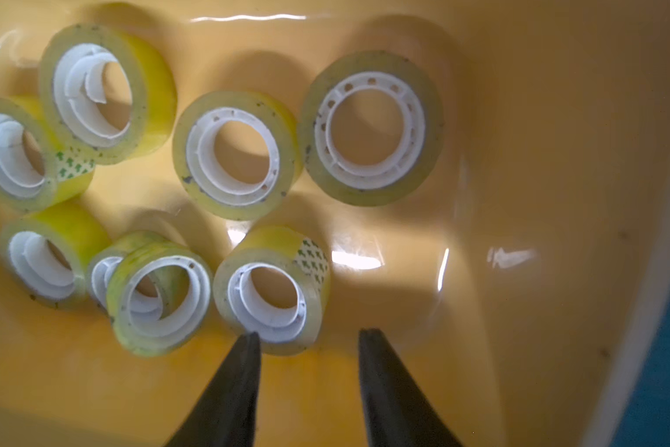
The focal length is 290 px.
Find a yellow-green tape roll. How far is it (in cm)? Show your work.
Position in the image: (275, 248)
Edge pixels: (228, 255), (322, 318)
Size in the image = √((322 − 228)² + (318 − 255)²) = 113 px
Real size ≈ 4.2 cm
Depth = focal length × real size / size in the image = 290 × 4.2 / 113 = 10.8 cm
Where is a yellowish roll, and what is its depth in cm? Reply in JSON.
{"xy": [1, 118], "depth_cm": 12.0}
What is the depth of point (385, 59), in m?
0.088
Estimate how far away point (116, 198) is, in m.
0.141
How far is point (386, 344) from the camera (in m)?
0.087
